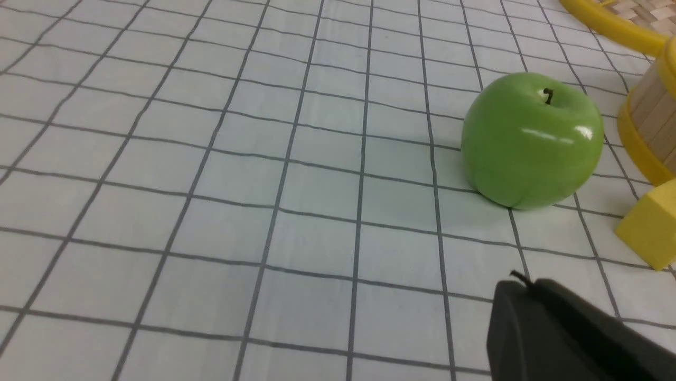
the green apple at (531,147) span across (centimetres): 8
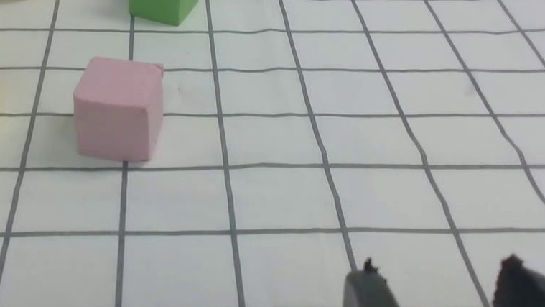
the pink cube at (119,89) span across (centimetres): 4
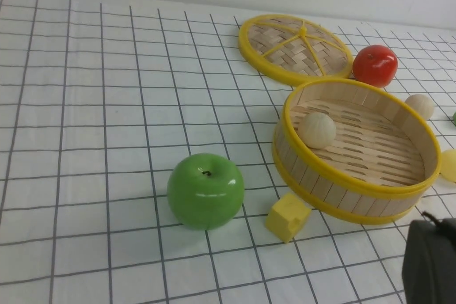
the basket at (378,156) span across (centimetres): 20
